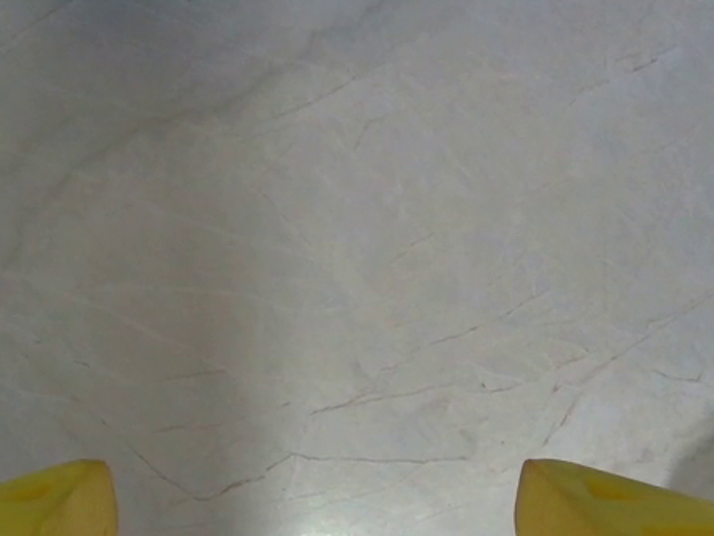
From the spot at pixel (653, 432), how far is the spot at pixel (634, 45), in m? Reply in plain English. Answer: The estimated distance from the spot at pixel (634, 45) to the spot at pixel (653, 432) is 0.131 meters.
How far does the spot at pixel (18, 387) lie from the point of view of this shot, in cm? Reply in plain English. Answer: In this image, the depth of the spot at pixel (18, 387) is roughly 20.0 centimeters.
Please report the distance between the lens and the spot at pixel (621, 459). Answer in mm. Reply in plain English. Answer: The spot at pixel (621, 459) has a depth from the camera of 226 millimeters.
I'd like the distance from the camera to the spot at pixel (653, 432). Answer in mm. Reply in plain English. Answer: The spot at pixel (653, 432) lies at roughly 226 millimeters from the camera.
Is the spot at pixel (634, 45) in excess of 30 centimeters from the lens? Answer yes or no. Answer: No.
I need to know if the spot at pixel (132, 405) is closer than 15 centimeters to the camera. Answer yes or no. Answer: No.
